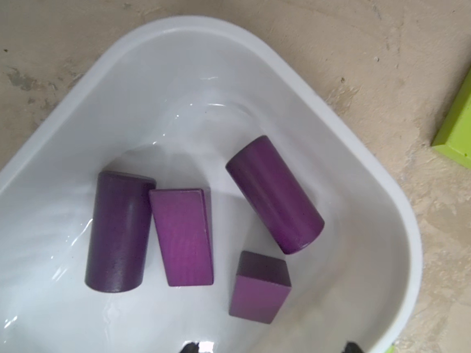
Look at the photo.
To place the short purple block at pixel <260, 288> at the oblong purple bar at pixel <182, 237>, the robot would have to move it horizontally to the left in the image.
The short purple block at pixel <260, 288> is offset from the purple cylinder at pixel <118, 232>, in the camera's directions, by 74 mm to the right, 28 mm down and 2 mm forward.
